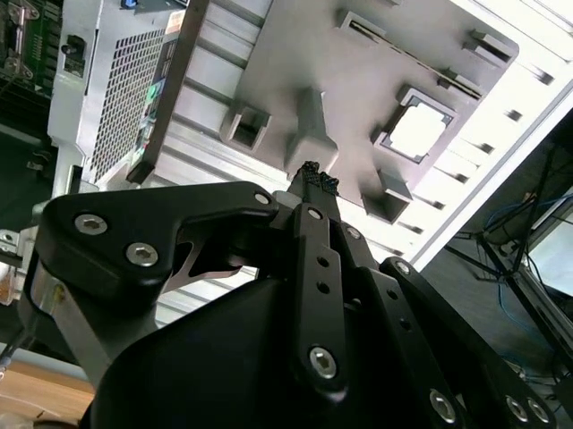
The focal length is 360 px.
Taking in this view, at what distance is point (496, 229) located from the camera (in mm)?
1275

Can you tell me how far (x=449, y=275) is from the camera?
1547mm

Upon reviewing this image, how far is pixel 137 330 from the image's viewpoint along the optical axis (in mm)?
70

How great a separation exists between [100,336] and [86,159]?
19.7 centimetres

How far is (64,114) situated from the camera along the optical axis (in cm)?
19.5

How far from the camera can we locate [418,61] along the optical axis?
319 mm

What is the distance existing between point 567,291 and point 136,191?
1788 millimetres

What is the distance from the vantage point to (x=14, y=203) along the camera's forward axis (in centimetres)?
28.2

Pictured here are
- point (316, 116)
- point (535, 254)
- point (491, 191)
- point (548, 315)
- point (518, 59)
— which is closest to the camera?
point (316, 116)

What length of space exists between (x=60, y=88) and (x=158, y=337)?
183 mm

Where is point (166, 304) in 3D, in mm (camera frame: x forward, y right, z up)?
(520, -174, -134)

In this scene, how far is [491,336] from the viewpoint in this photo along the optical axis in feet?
5.697

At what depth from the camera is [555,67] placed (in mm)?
328

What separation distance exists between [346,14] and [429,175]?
0.637 ft

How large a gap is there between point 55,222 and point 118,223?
0.012 m

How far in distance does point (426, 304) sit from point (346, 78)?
0.279m

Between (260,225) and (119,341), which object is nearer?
(119,341)

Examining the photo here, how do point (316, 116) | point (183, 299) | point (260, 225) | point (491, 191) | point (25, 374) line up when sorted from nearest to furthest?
point (260, 225), point (316, 116), point (491, 191), point (183, 299), point (25, 374)

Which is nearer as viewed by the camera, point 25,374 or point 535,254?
point 25,374

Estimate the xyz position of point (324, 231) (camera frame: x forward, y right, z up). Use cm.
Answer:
(11.2, 1.2, -0.6)

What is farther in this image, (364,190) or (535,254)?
(535,254)

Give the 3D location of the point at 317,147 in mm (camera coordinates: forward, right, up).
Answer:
(226, 21, 41)

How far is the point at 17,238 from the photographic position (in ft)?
0.811
